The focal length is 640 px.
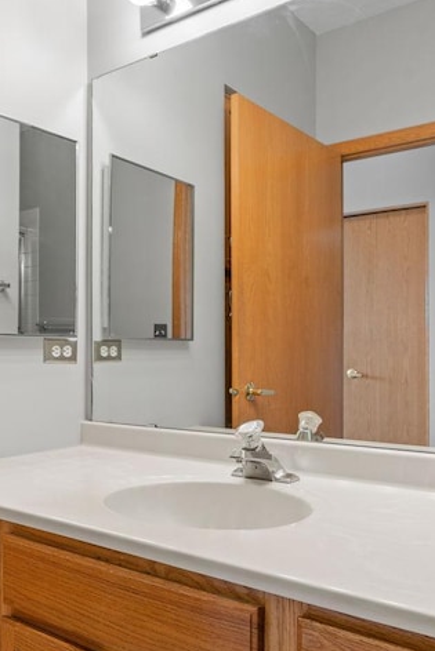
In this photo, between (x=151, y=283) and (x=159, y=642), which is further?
(x=151, y=283)

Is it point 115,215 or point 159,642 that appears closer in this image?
point 159,642

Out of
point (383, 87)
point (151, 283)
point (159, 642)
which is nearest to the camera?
point (159, 642)

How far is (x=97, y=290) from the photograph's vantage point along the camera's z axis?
1.91 m

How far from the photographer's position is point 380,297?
141 centimetres

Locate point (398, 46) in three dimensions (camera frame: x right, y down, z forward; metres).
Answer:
(0.39, -0.60, 1.39)

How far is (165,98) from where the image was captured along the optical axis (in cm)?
180

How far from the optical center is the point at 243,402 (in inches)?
63.7

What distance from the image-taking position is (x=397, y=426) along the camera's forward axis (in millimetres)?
1376

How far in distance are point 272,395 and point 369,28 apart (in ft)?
2.85

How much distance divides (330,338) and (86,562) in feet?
2.44

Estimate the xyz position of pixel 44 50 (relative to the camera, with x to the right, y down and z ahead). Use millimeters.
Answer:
(-483, -773, 1854)

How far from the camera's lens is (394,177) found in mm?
1416

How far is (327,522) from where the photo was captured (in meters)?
1.06

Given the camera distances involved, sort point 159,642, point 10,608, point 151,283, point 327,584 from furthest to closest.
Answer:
point 151,283 → point 10,608 → point 159,642 → point 327,584

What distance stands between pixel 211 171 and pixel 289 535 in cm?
104

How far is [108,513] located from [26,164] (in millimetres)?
1041

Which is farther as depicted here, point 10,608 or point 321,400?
point 321,400

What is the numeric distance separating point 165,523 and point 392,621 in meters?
0.74

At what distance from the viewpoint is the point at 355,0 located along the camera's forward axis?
1448mm

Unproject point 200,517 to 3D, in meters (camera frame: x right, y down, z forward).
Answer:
(-0.03, 0.42, 1.38)

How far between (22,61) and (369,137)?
98cm

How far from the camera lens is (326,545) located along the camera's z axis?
92 centimetres
